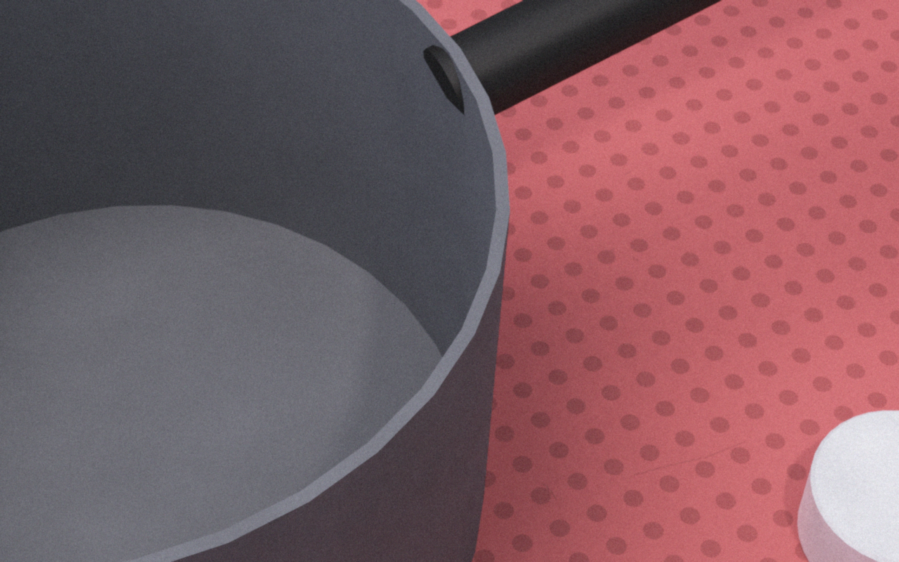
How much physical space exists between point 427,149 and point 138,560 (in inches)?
6.20

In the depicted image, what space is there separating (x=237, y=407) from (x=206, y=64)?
0.308ft

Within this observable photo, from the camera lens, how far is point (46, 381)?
1.664ft

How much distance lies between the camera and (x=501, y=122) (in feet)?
1.892

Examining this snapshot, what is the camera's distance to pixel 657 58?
1.954ft

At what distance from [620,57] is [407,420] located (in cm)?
25.9

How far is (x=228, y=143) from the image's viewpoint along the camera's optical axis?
52.4cm

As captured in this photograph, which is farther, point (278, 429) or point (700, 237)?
point (700, 237)

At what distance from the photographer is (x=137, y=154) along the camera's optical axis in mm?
532

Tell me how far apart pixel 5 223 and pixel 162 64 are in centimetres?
7.5

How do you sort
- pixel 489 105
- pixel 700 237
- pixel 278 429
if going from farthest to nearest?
pixel 700 237
pixel 278 429
pixel 489 105

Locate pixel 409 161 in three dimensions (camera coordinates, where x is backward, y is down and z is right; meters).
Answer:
(-0.480, -0.031, -0.010)

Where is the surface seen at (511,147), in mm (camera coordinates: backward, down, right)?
(-570, -41, 19)

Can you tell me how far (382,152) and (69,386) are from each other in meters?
0.108

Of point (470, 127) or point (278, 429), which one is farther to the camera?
point (278, 429)

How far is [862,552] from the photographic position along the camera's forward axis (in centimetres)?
45.3

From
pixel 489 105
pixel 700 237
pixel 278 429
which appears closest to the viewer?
pixel 489 105

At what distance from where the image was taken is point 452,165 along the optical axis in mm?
453

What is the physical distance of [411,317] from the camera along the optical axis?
0.522 metres

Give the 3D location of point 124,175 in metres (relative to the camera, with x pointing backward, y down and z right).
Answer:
(-0.538, -0.031, -0.095)

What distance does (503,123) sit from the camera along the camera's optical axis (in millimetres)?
577

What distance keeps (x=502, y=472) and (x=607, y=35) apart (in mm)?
126

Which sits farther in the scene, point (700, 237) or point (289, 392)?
point (700, 237)
